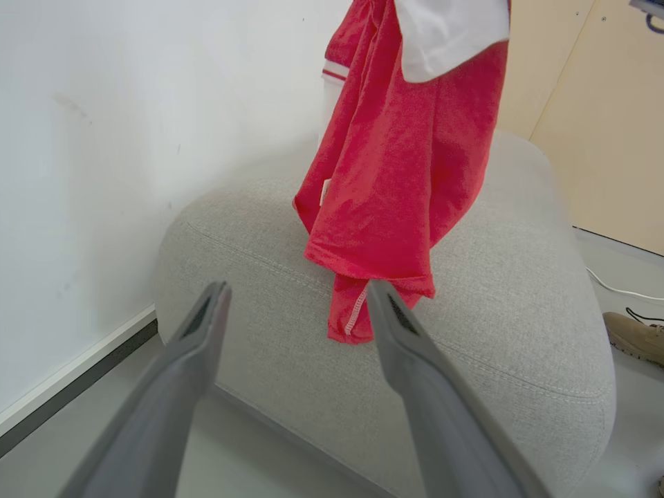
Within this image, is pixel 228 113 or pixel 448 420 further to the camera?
pixel 228 113

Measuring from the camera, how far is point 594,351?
1.156 feet

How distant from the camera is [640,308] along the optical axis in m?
1.186

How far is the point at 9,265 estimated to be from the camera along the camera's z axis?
1.125 feet

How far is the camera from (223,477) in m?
0.449

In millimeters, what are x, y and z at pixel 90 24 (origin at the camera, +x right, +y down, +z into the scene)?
(-269, -254, 348)

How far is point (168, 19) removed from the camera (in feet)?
1.432

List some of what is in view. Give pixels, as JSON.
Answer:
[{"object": "red garment", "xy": [401, 173]}]

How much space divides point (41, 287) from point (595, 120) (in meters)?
1.810

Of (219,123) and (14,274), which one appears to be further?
(219,123)

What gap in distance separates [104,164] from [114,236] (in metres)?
0.111

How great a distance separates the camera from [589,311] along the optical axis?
0.399 meters

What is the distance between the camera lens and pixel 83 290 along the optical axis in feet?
1.474

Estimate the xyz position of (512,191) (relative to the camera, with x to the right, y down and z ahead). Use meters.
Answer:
(0.298, -0.094, 0.600)

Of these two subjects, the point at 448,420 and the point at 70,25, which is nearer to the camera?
the point at 448,420

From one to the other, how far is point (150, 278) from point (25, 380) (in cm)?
23.6

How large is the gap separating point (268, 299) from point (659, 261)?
1.892 meters

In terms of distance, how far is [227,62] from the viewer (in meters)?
0.571
